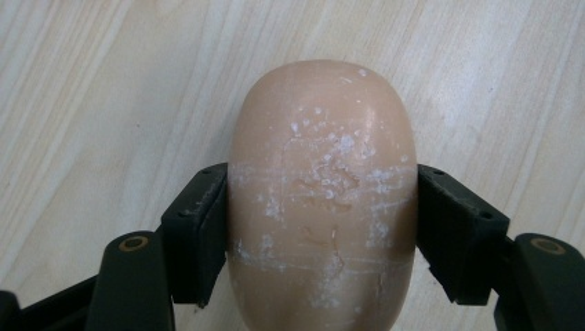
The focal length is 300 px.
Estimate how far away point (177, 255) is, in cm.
6.8
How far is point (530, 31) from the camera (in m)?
0.126
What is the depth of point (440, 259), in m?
0.079
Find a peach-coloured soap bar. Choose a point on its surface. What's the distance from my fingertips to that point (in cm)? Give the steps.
Where the fingertips would meet: pixel (318, 185), depth ≈ 11.4 cm
Peach-coloured soap bar: pixel (322, 173), depth ≈ 7.5 cm
Forward = object depth - fingertip depth = 7.5 - 11.4 = -3.9 cm
Right of the fingertips ≈ -0.2 cm
Down from the fingertips ≈ -0.6 cm
Total distance = √(forward² + right² + down²) = √((-3.9)² + (-0.2)² + (-0.6)²) = 4.0 cm
